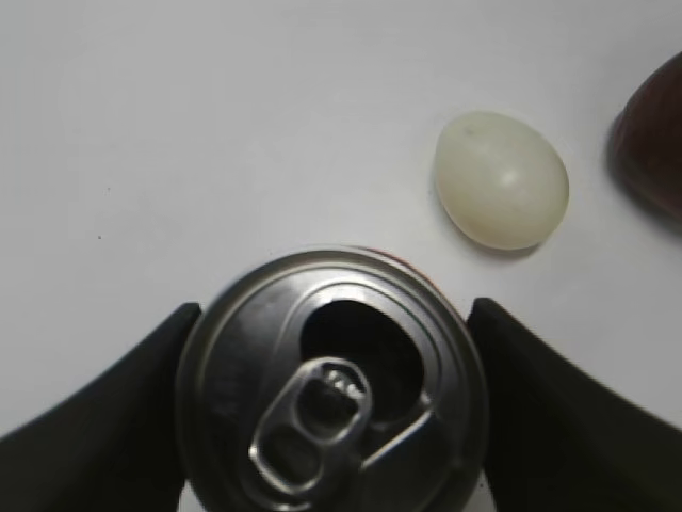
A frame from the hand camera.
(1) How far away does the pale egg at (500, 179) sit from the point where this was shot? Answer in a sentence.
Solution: In this image, the depth of the pale egg at (500, 179) is roughly 17.2 centimetres.
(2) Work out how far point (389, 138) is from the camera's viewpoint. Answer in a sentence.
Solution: Point (389, 138) lies at roughly 22.2 centimetres from the camera.
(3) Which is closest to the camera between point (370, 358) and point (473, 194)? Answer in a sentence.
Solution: Comparing point (370, 358) with point (473, 194), the nearer to the camera is point (370, 358).
